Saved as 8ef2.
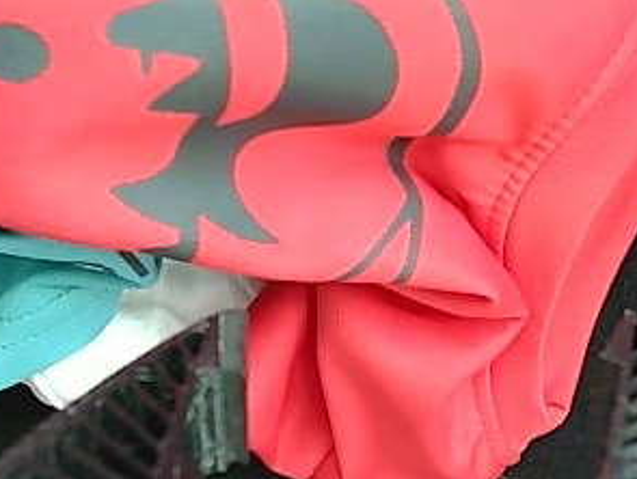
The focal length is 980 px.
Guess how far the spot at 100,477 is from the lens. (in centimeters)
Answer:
10.1 centimetres
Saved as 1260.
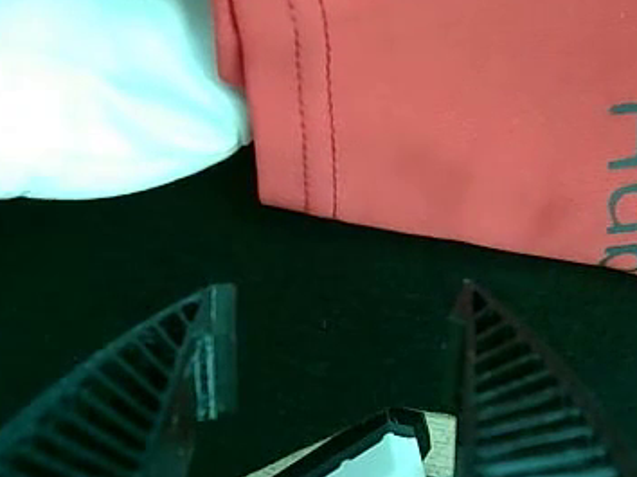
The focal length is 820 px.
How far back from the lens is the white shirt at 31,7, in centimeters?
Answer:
17.0 centimetres
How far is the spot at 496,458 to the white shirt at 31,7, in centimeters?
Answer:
13.3 centimetres
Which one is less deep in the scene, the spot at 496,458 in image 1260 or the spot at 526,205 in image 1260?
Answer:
The spot at 496,458 in image 1260
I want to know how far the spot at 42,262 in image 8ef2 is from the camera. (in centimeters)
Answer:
22.4 centimetres
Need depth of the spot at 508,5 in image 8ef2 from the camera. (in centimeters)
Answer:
18.2 centimetres
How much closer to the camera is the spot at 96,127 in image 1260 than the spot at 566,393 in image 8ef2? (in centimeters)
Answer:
9.0 centimetres
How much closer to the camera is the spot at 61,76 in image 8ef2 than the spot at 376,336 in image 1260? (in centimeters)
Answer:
6.4 centimetres
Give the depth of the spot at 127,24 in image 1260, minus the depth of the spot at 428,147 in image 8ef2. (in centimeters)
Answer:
-3.7 centimetres
